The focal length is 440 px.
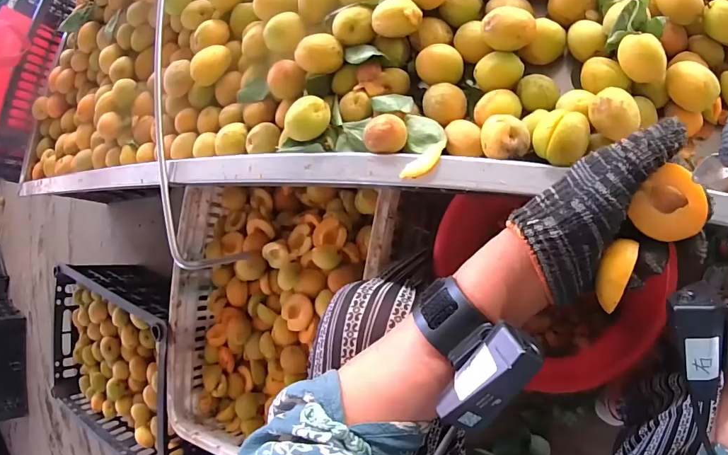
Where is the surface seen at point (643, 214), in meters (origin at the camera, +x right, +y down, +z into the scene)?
(0.164, -0.013, 0.222)

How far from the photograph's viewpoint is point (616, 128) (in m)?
0.28

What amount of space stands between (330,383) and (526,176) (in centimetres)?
21.1

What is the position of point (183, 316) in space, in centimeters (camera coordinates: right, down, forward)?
(-31.0, 13.3, 68.1)

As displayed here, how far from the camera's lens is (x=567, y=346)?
0.54 meters

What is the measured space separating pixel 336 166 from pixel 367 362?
0.17 m

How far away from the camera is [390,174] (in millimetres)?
352

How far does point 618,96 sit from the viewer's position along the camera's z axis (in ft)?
0.91

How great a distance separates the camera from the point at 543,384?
1.520ft

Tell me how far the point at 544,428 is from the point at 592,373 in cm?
27.9

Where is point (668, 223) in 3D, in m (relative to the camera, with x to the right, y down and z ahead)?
(0.177, -0.008, 0.212)

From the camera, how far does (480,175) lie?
0.33m

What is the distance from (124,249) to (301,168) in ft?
3.08

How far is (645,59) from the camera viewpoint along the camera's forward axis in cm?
27.5

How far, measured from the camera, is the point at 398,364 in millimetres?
267

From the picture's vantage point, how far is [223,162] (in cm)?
42.2
